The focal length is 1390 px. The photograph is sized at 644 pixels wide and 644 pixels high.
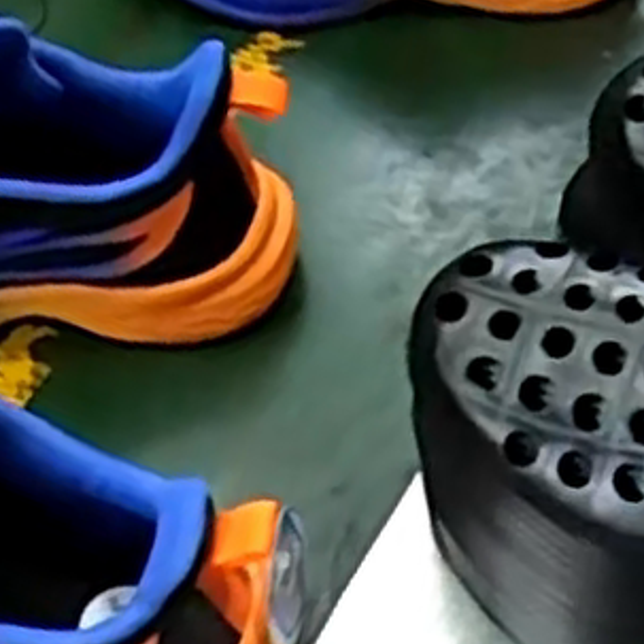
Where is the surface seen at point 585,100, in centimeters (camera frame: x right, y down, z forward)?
(12.3, -10.3, 64.2)

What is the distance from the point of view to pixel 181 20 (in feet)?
2.32

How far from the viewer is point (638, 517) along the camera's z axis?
0.38m

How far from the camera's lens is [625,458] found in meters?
0.38

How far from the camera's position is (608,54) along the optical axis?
660 millimetres

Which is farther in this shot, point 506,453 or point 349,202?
point 349,202

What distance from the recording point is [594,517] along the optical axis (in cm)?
38.3

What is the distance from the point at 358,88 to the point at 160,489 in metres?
0.30

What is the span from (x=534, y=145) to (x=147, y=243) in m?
0.19

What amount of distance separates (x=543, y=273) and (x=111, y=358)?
0.799ft

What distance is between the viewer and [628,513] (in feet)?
1.24

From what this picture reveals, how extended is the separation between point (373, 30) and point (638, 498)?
368 millimetres

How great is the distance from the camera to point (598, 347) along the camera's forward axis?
1.265 feet

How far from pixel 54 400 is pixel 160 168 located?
0.13 meters

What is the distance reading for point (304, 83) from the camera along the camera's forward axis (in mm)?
666

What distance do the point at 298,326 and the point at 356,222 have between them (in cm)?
5.6

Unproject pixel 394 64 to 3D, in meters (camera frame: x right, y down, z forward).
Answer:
(0.035, -0.125, 0.674)

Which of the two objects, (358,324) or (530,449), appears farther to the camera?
(358,324)

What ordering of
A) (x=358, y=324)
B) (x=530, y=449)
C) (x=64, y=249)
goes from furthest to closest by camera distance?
(x=358, y=324) > (x=64, y=249) > (x=530, y=449)

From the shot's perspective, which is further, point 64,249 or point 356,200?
point 356,200

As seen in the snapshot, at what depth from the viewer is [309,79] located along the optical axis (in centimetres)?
66.8

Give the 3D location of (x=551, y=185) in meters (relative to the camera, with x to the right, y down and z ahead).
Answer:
(0.102, -0.060, 0.611)

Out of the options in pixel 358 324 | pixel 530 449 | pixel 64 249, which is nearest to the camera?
pixel 530 449
